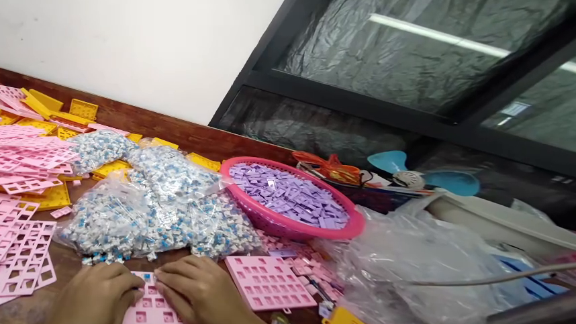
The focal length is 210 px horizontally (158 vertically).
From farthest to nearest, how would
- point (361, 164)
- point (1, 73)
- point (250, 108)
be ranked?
point (361, 164) → point (250, 108) → point (1, 73)

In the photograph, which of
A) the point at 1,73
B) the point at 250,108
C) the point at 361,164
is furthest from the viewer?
the point at 361,164

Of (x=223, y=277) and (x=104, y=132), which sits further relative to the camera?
(x=104, y=132)

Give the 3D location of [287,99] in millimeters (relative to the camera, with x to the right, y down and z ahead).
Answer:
(14, -327, 965)

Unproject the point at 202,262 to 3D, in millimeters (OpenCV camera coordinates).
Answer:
(-119, 211, 348)

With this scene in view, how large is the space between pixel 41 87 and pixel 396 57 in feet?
4.041

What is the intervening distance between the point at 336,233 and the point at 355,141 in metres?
0.660

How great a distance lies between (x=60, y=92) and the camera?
18.28 inches

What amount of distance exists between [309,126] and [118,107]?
763 millimetres

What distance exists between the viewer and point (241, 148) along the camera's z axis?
2.792 feet

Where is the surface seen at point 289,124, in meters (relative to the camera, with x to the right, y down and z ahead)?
(0.016, -0.201, 1.010)

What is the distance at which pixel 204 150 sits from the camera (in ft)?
2.594

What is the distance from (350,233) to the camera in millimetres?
650

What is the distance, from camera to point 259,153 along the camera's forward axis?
2.973 ft

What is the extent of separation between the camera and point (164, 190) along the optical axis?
16.61 inches

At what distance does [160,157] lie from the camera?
19.64 inches

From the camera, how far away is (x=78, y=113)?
1.773ft

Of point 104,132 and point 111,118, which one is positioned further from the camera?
point 111,118

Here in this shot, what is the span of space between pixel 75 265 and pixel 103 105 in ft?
2.113

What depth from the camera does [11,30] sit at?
300mm

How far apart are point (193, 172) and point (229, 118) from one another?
584mm

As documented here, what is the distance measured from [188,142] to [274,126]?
396 mm

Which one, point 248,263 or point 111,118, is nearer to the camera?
point 248,263
